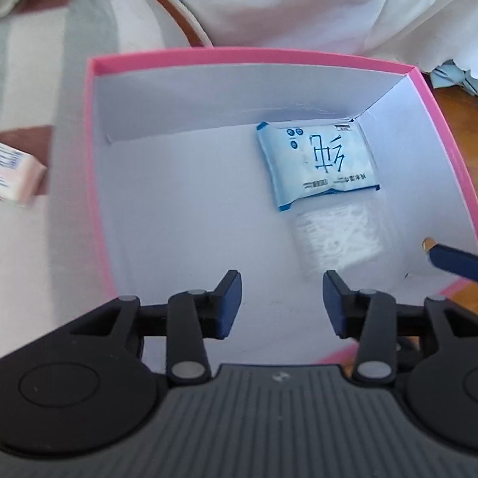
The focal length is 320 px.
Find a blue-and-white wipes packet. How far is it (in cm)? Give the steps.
Pixel: (316, 165)
Edges: (309, 121), (325, 193)
Size in the image = √((325 - 309)² + (193 - 121)²) = 74 px
Actual size ≈ 7.1 cm
Distance = focal length × actual size / size in the image = 320 × 7.1 / 74 = 30.7 cm
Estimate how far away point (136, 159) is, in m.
0.25
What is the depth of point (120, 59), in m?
0.16
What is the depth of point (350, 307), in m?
0.11
